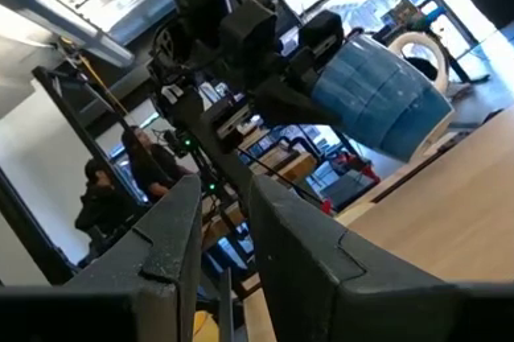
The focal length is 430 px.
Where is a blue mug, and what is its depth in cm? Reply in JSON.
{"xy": [390, 106], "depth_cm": 35.8}
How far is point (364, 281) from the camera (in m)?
0.059
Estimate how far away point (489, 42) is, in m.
3.508
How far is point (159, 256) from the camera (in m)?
0.065
